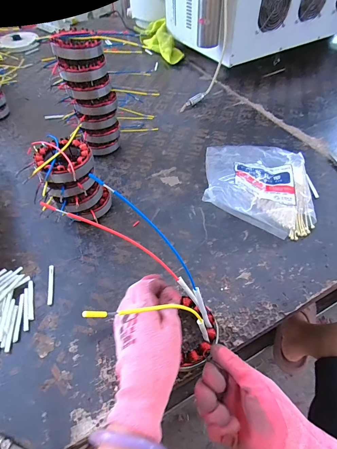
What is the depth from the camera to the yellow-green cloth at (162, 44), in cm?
99.4
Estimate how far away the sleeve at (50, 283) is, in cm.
41.1
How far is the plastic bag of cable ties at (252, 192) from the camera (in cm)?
51.7
